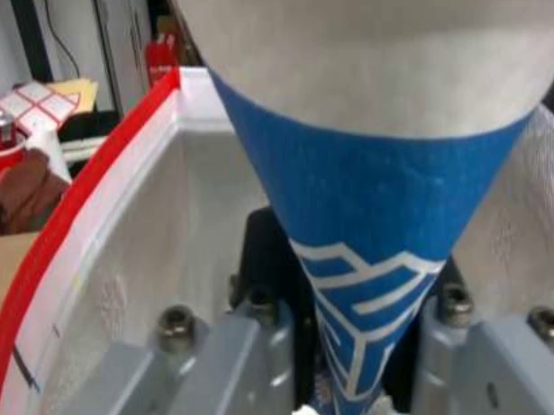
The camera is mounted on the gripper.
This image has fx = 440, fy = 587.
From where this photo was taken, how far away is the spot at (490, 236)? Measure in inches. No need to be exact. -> 12 in
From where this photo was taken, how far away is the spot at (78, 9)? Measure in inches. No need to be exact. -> 60 in
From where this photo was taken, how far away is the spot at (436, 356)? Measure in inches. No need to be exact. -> 4 in
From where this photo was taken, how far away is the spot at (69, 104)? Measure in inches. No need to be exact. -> 44 in
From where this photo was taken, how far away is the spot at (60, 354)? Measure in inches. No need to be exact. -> 7 in
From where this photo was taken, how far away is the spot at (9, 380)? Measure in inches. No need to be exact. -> 6 in
